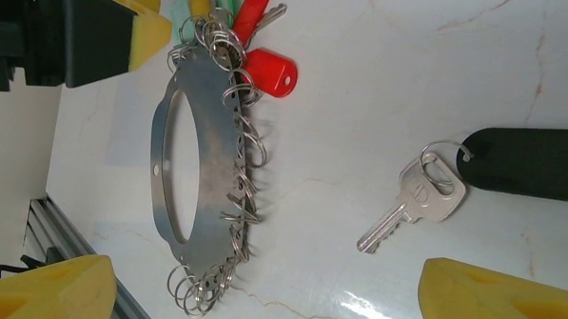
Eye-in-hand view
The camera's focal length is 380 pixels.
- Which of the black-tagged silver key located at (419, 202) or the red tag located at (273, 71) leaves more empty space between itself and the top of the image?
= the black-tagged silver key
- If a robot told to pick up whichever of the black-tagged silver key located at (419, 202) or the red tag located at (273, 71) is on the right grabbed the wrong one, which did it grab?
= the red tag
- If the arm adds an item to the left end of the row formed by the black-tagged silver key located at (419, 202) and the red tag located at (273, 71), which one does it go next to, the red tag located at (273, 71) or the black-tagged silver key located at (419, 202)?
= the red tag
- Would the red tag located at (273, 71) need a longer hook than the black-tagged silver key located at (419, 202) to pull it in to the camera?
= yes
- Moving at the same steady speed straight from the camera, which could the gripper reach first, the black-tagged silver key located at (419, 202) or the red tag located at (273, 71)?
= the black-tagged silver key
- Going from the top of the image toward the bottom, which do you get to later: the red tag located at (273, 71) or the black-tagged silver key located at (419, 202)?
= the black-tagged silver key
